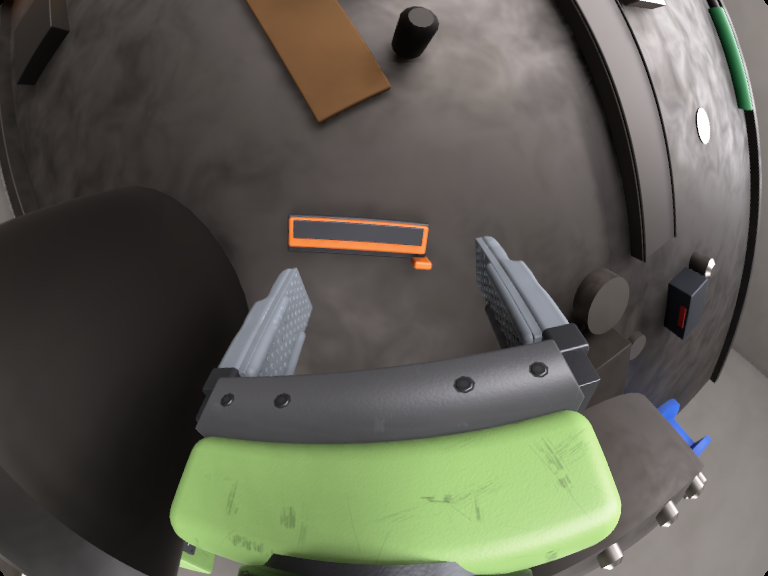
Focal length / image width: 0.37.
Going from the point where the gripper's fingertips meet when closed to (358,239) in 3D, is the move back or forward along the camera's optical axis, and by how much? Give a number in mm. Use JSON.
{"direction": "forward", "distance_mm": 53}

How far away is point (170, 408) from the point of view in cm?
11.0

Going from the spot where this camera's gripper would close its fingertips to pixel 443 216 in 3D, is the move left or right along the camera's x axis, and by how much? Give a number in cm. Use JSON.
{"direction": "right", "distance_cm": 4.5}

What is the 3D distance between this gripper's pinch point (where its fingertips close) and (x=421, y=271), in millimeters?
91

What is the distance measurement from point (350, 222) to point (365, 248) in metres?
0.023

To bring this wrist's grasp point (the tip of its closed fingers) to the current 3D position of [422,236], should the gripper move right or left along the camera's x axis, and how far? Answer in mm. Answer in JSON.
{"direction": "right", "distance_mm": 26}

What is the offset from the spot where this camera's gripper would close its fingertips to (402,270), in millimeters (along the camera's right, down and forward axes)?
(13, -7, 84)

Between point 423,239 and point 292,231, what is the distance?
0.098m

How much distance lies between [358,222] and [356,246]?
0.71 inches

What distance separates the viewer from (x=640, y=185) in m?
0.194

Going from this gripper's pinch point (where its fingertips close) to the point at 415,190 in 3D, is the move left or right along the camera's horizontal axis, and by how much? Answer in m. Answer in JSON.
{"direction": "right", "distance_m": 0.022}

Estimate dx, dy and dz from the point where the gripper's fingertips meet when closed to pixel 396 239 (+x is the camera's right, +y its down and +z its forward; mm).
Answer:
(7, -29, 56)

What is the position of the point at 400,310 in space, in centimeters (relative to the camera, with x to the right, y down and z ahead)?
(1.5, 2.0, 25.3)

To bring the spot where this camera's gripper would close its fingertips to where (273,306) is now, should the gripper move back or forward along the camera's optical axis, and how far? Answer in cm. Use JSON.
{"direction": "back", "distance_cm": 3.2}

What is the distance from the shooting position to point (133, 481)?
0.068 m

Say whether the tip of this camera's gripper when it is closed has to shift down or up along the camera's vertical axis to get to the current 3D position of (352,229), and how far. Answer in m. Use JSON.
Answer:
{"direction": "up", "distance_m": 0.035}

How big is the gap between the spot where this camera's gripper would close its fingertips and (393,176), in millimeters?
93

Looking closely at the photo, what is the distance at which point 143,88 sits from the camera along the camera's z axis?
14.4 centimetres

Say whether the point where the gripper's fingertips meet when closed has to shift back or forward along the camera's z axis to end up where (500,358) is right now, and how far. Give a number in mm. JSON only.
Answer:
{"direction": "back", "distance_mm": 91}

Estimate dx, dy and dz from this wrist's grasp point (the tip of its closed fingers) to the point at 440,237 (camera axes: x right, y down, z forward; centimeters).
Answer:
(4.4, -3.4, 7.5)
